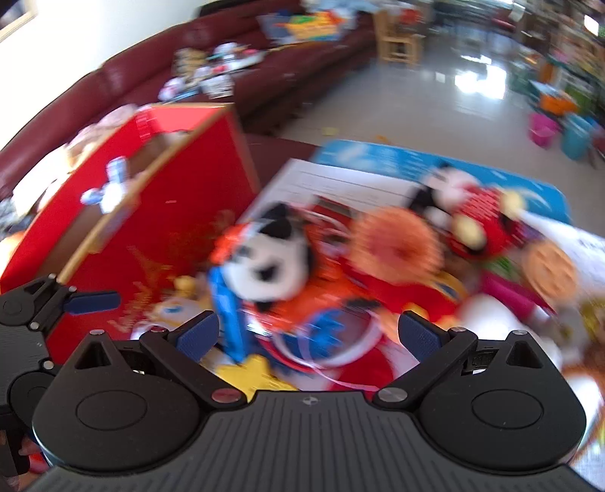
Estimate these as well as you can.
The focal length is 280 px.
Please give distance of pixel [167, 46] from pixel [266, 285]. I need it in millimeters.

1826mm

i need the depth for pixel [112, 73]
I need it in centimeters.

107.5cm

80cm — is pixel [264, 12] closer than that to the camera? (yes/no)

no

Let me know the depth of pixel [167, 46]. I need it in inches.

49.6in

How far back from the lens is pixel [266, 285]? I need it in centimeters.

25.8cm

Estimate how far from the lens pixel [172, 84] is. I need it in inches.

48.9in

